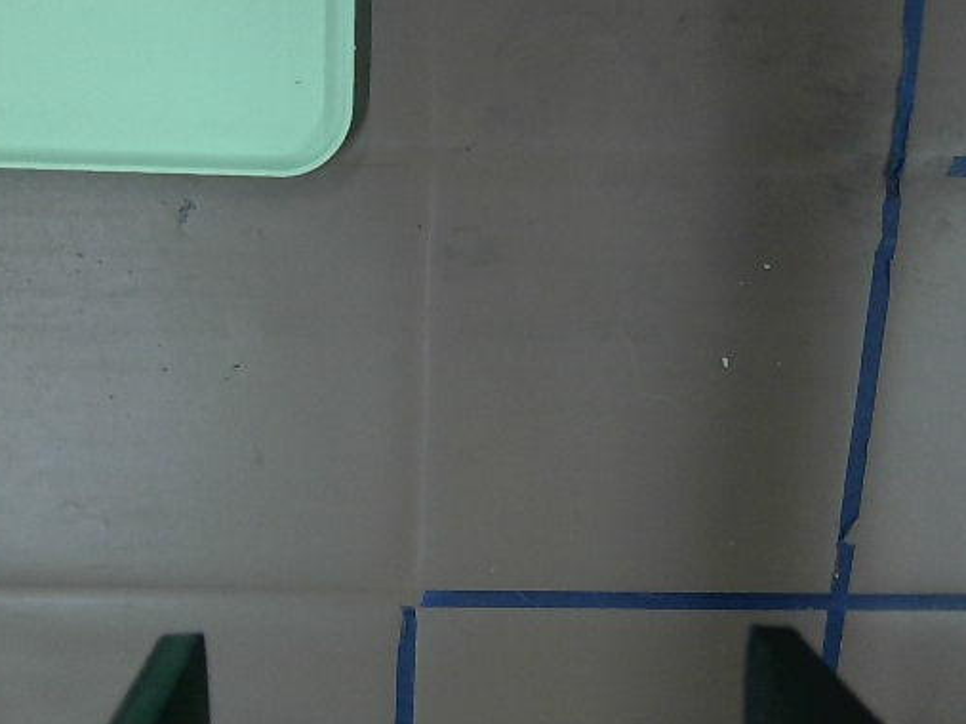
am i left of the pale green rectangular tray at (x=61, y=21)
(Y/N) N
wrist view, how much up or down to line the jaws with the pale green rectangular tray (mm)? 177 up
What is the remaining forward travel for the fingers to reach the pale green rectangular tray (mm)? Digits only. 271
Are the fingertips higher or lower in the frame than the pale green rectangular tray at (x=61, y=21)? lower
